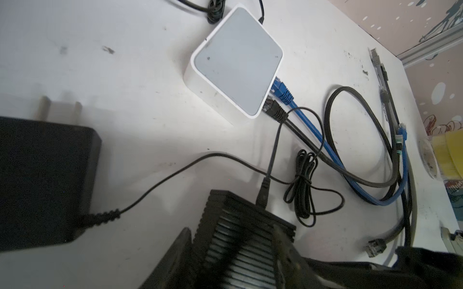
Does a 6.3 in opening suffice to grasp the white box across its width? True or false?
true
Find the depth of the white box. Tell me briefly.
The z-distance from the camera to the white box is 5.6 in.
